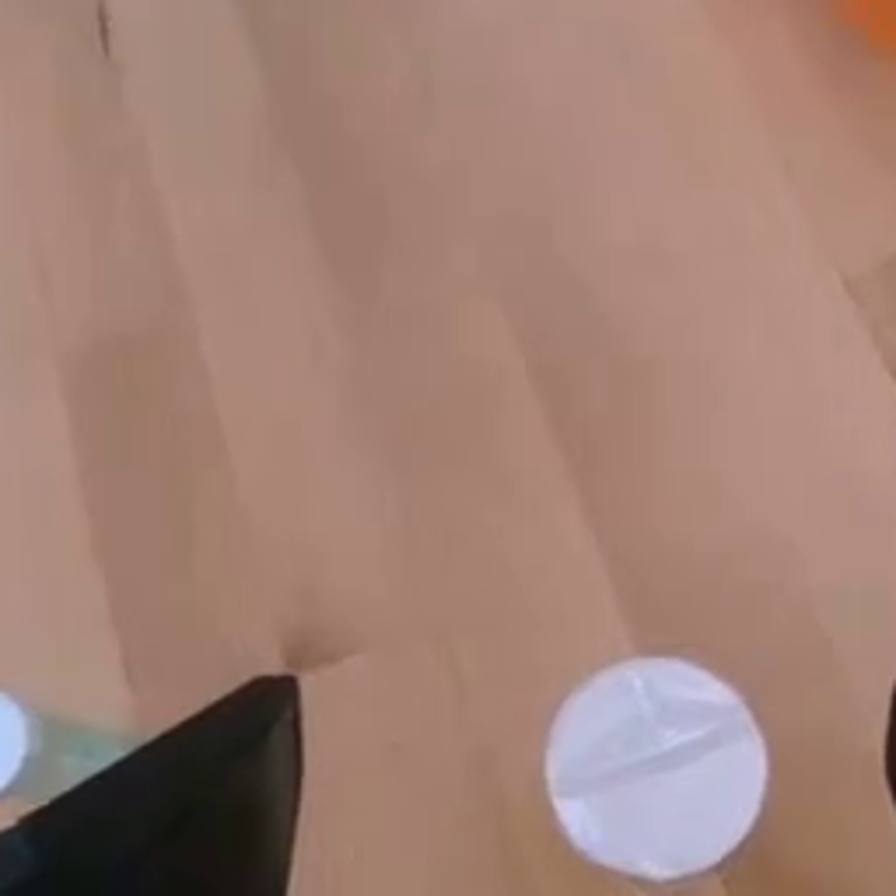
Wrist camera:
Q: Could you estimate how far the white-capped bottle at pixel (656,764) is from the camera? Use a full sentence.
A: From where the picture was taken, the white-capped bottle at pixel (656,764) is about 23.4 centimeters away.
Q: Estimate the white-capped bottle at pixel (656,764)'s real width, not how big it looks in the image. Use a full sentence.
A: The white-capped bottle at pixel (656,764) is roughly 4.5 centimeters across.
